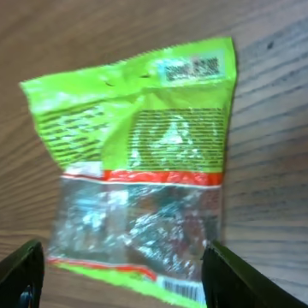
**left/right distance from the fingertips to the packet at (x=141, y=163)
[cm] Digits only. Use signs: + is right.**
1.3

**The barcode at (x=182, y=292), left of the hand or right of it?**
right

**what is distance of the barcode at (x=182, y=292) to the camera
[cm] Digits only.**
18.9

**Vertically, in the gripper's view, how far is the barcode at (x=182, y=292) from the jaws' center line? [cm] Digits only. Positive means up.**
-9.4

